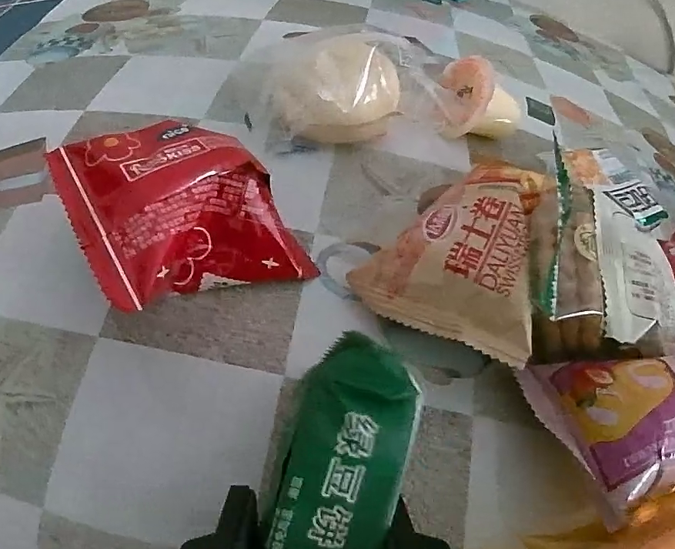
What depth would a depth sensor at the camera report for pixel <661, 528>, in centimeters? Return JSON.
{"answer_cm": 10.6}
I need the actual distance from pixel <212, 379> to pixel <144, 198>, not the on-screen one. Report lengths in centimeters. Return JSON.
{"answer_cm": 6.2}
how far away is pixel <144, 198> from the camera in this shot
Report lengths in centimeters. Return JSON.
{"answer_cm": 12.9}
